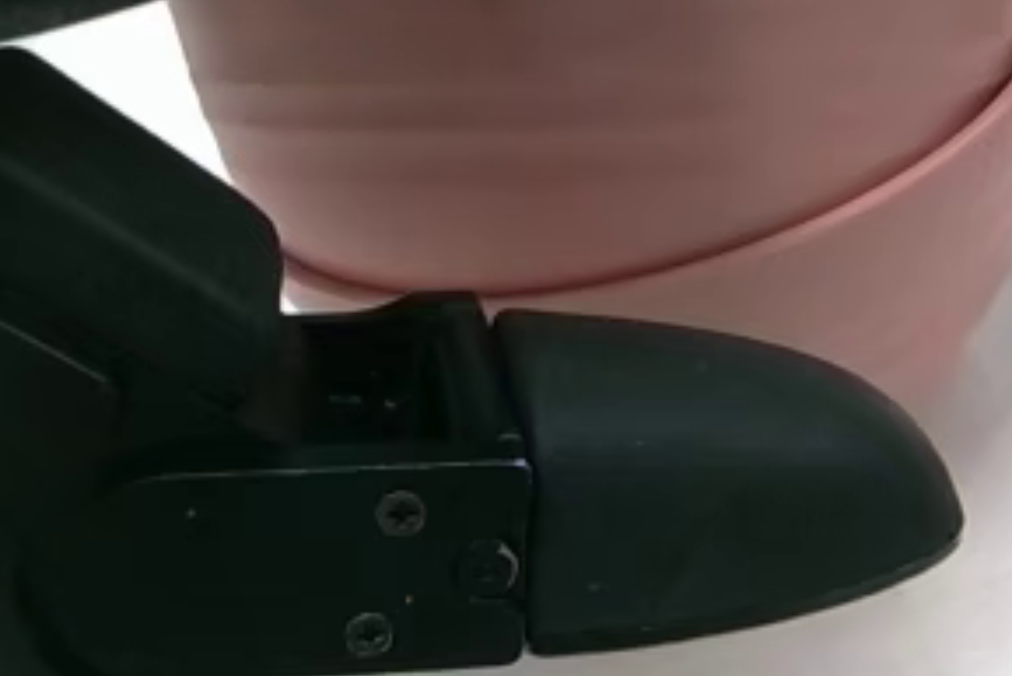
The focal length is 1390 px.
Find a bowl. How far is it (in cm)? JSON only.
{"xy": [530, 103], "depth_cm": 13.4}
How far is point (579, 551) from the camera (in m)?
0.10
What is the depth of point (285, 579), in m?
0.09
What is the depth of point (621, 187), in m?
0.14
